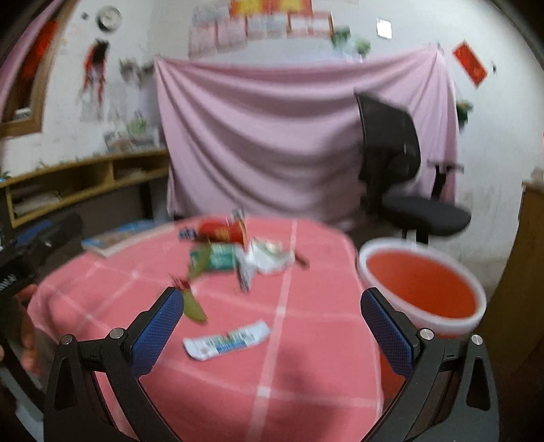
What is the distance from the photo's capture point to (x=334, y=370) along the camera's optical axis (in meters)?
0.139

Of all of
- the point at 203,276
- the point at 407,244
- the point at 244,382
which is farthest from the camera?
the point at 407,244

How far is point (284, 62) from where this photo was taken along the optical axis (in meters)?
0.953

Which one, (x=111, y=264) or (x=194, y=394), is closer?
(x=194, y=394)

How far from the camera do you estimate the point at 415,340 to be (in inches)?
2.17

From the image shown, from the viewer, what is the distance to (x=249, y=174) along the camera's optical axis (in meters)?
1.117

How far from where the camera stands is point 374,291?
9.4 centimetres

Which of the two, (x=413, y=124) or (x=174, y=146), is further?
(x=174, y=146)

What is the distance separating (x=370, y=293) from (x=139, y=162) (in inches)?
50.85

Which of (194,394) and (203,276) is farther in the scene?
(203,276)

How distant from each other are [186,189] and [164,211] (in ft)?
1.244

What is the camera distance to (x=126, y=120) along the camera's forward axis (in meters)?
1.047

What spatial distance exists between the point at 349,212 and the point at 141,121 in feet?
4.402

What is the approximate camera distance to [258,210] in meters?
1.168

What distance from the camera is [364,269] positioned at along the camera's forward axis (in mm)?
295

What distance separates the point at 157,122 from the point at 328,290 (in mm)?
1422

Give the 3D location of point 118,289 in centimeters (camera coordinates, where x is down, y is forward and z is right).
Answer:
(9.1, 21.6, -20.6)

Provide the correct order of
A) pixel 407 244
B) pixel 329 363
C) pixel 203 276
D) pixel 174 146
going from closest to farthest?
1. pixel 329 363
2. pixel 203 276
3. pixel 407 244
4. pixel 174 146

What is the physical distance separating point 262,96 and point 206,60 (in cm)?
49.6

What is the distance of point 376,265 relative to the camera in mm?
374

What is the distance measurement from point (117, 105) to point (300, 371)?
1569 millimetres

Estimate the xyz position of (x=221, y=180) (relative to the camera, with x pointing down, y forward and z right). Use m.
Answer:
(-0.227, 1.136, -0.279)

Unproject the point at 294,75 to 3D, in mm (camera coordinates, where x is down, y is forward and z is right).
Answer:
(-788, 931, 122)
